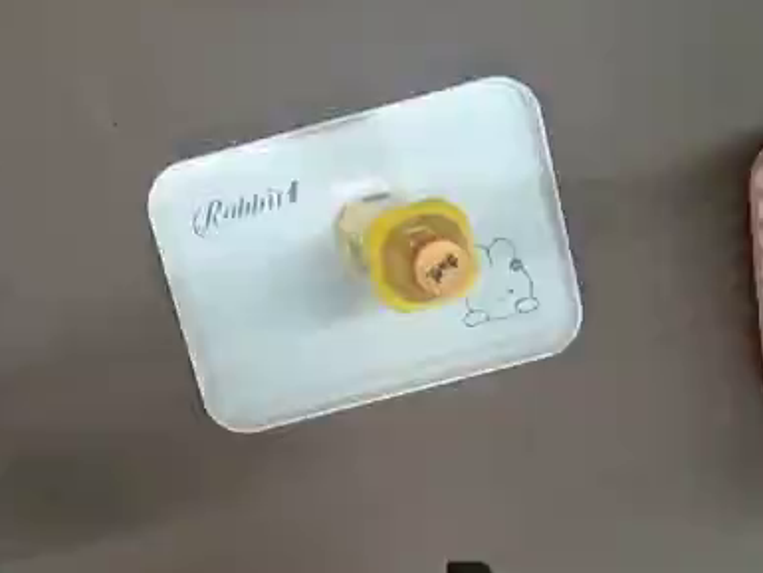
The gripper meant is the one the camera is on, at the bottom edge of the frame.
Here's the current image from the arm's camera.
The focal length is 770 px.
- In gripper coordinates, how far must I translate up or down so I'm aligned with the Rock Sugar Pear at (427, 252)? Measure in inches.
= up by 2.0
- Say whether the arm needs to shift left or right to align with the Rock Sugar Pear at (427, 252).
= right
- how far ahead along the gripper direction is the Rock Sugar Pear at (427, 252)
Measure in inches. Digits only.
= 9.3
